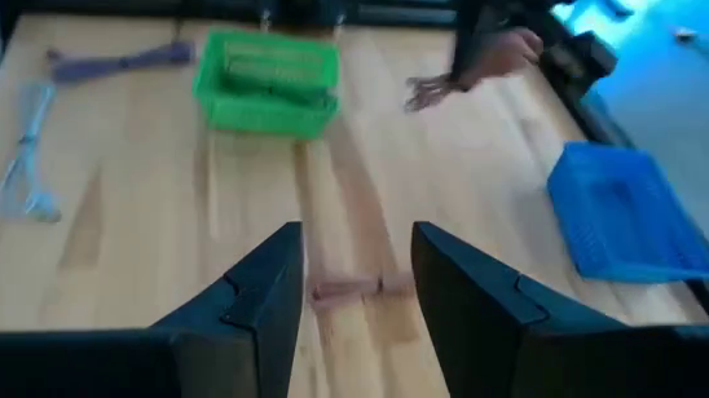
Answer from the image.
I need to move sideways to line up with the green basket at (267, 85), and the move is 77 millimetres left.
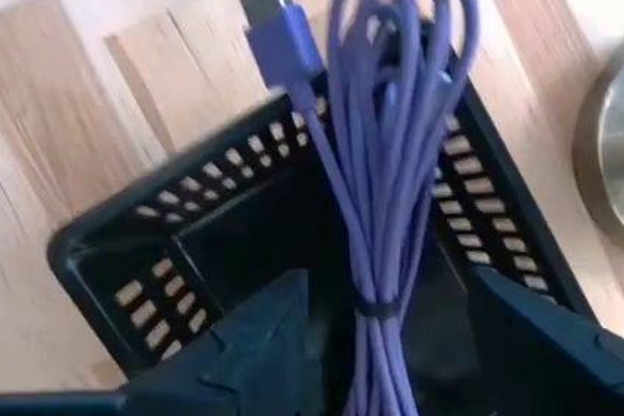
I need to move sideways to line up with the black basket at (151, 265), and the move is 71 millimetres left.
